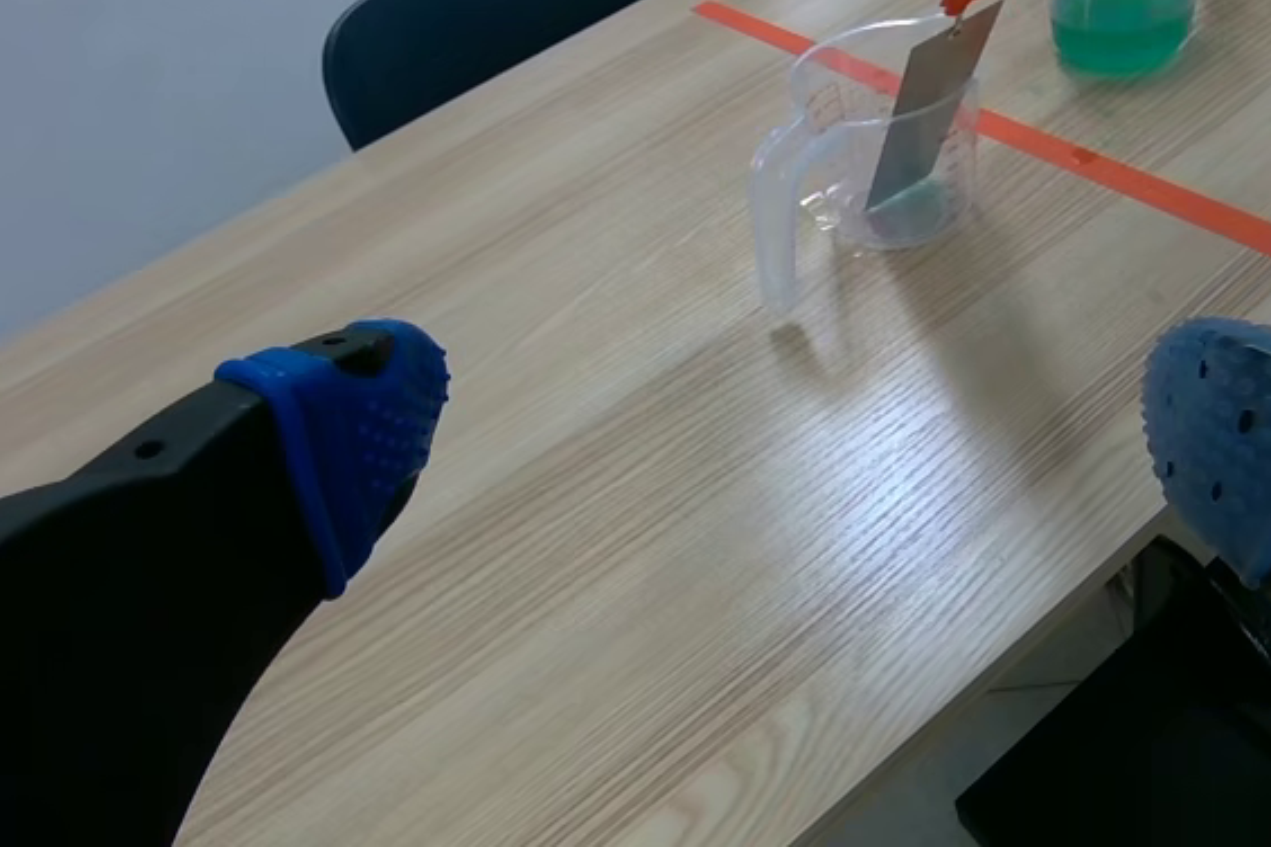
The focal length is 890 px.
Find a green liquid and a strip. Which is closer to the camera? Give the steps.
Green liquid: pixel (1121, 25), depth ≈ 48.3 cm
Strip: pixel (1247, 228), depth ≈ 39.6 cm
Compare the depths: 39.6 < 48.3
Closer to the camera: strip
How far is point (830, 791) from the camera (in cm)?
27.5
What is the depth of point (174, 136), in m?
1.012
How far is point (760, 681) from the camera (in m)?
0.306
